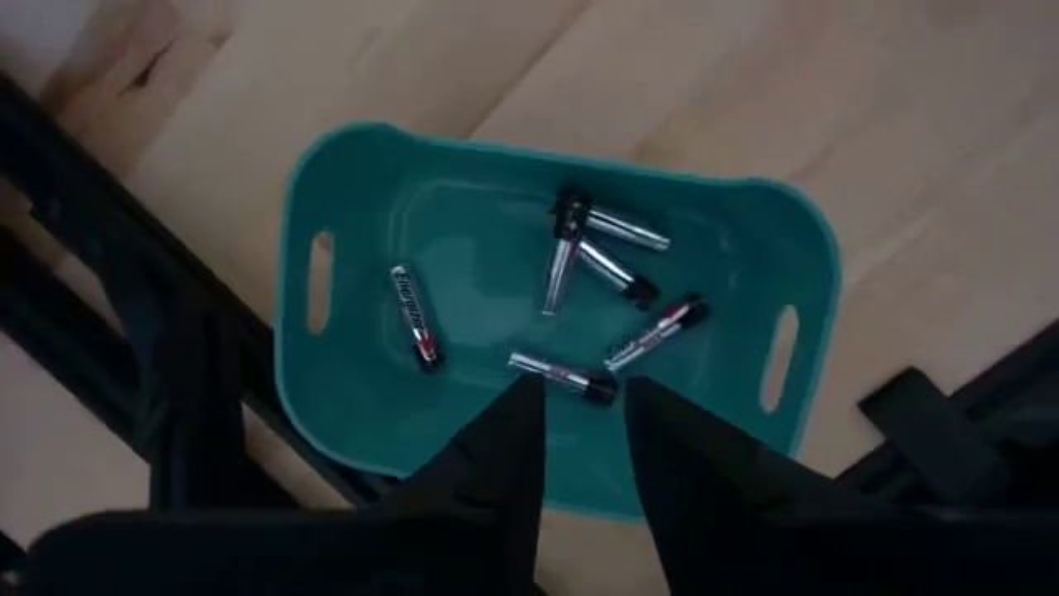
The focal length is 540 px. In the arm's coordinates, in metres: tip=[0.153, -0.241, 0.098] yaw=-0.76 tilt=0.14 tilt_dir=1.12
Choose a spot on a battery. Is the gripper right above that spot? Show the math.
Battery: pixel (424, 348)
Spot straight below the gripper: (571, 296)
Gap right in the image: about -0.059 m
Gap up in the image: about -0.021 m
Image right, in the arm's axes = (cos(yaw), sin(yaw)) = (cos(-0.76), sin(-0.76)) = (0.725, -0.689)
Image up, in the arm's axes = (-sin(yaw), cos(yaw)) = (0.689, 0.725)
Move = gap right * image right + gap up * image up = -0.059 * (0.725, -0.689) + (-0.021) * (0.689, 0.725) = (-0.057, 0.025) m
New position = tip + move = (0.153, -0.241) + (-0.057, 0.025) = (0.096, -0.216) m
Distance to move = sqrt((-0.057)^2 + 0.025^2) = 0.062 m
Lined up (within 0.02 m)? 0.062 >= 0.02, so no
